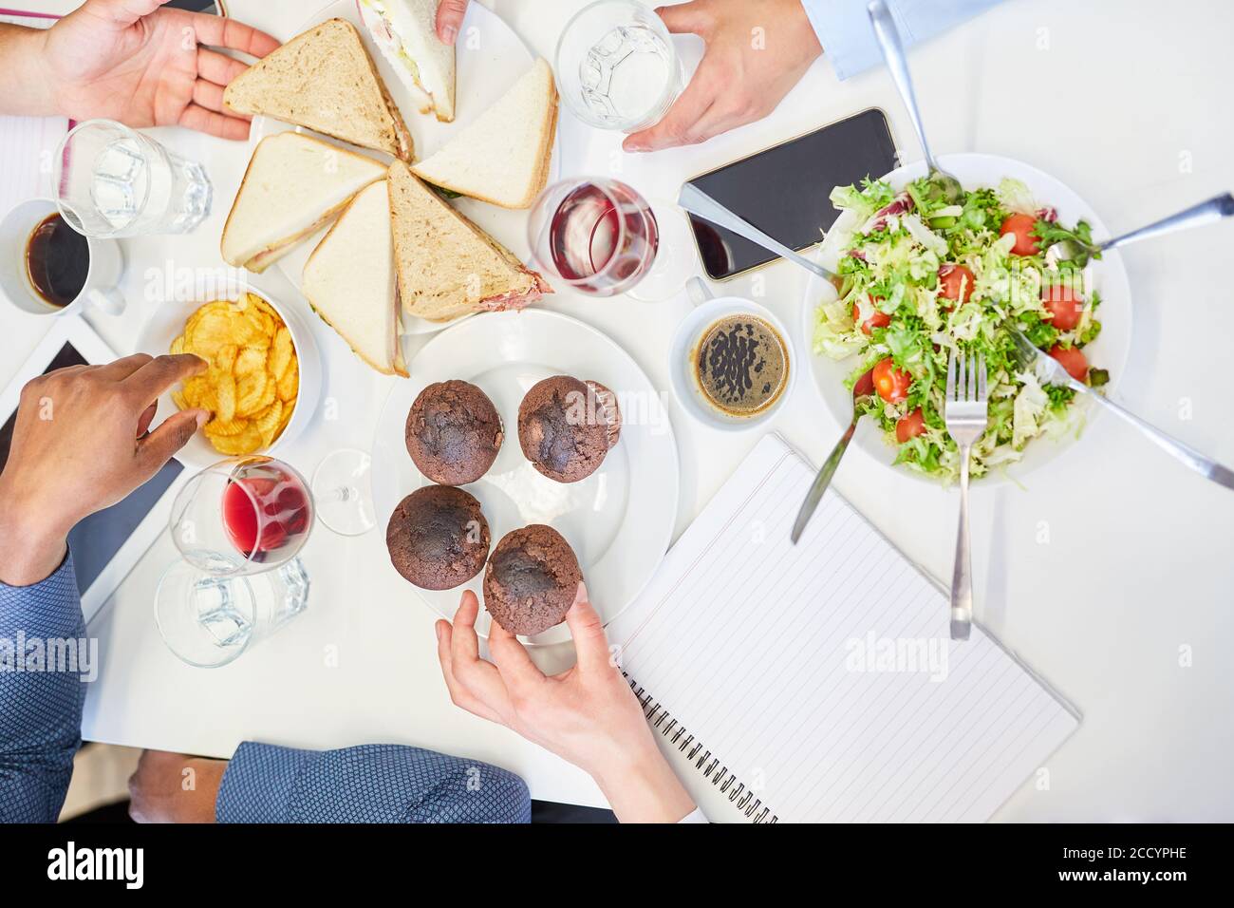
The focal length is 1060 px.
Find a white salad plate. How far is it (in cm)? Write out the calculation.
Pixel: (1093, 277)
Opposite edges: (810, 368), (1118, 255)
Size in pixels = sqrt((1118 - 810)^2 + (368 - 255)^2) = 328 px
True size: about 21.6 cm
Distance from the camera = focal length * true size / size in pixels = 1060 * 21.6 / 328 = 69.8 cm
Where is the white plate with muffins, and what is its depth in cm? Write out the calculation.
Pixel: (526, 472)
Opposite edges: (492, 314), (560, 640)
Size in pixels = sqrt((560 - 492)^2 + (640 - 314)^2) = 333 px
True size: about 24.1 cm
Distance from the camera = focal length * true size / size in pixels = 1060 * 24.1 / 333 = 76.7 cm
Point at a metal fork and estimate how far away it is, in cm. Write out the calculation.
Pixel: (965, 436)
Opposite edges: (961, 639), (965, 357)
Size in pixels = sqrt((965 - 961)^2 + (639 - 357)^2) = 282 px
True size: about 18.1 cm
Distance from the camera = focal length * true size / size in pixels = 1060 * 18.1 / 282 = 68.0 cm
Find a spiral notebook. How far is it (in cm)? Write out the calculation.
Pixel: (827, 669)
Opposite edges: (661, 568), (1019, 784)
Size in pixels = sqrt((1019 - 661)^2 + (784 - 568)^2) = 418 px
True size: about 30.3 cm
Distance from the camera = focal length * true size / size in pixels = 1060 * 30.3 / 418 = 76.8 cm
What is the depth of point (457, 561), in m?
0.755
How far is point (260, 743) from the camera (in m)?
0.827
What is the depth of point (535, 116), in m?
0.758
